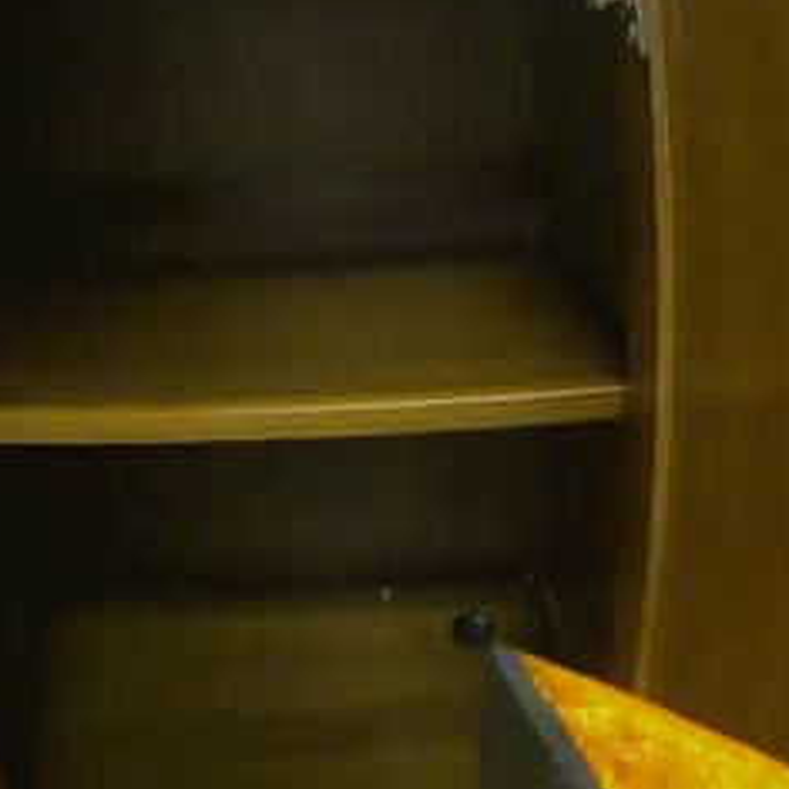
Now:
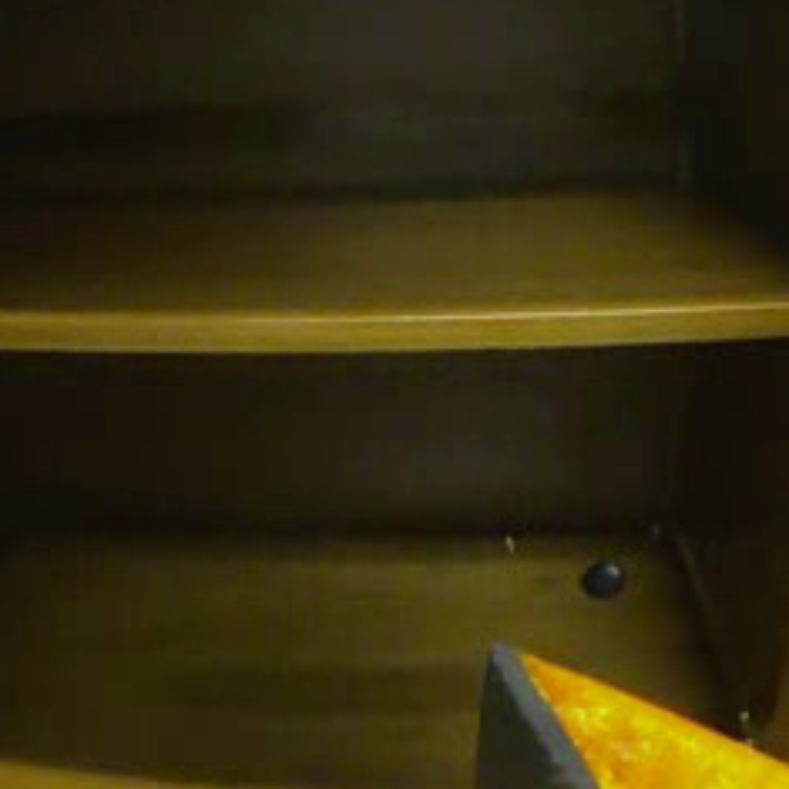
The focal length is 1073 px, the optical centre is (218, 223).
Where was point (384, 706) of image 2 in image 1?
[289, 751]
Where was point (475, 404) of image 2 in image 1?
[351, 461]
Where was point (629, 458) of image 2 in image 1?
[505, 507]
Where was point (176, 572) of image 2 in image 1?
[72, 627]
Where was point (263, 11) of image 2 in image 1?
[128, 92]
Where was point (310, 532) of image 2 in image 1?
[202, 585]
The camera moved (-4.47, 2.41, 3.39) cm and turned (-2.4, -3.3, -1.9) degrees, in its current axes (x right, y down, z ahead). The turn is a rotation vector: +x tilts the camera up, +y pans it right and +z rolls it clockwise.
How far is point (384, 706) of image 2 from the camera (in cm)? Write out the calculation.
Same point in image 1: (289, 751)
Lens distortion: too large to triangulate
Depth by eye: about 52.9 cm
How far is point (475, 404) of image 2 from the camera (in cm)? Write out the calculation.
Same point in image 1: (351, 461)
Lens distortion: too large to triangulate
Depth by eye: about 72.9 cm
